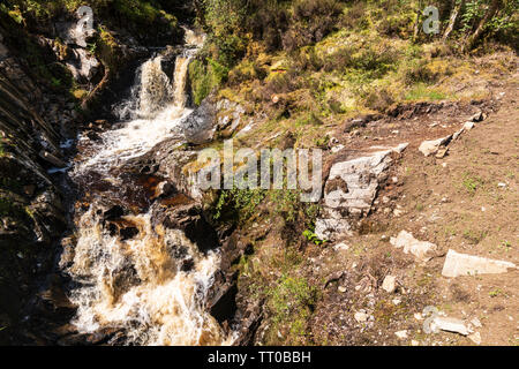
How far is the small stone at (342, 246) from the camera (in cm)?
573.4
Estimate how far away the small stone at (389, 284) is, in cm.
467.2
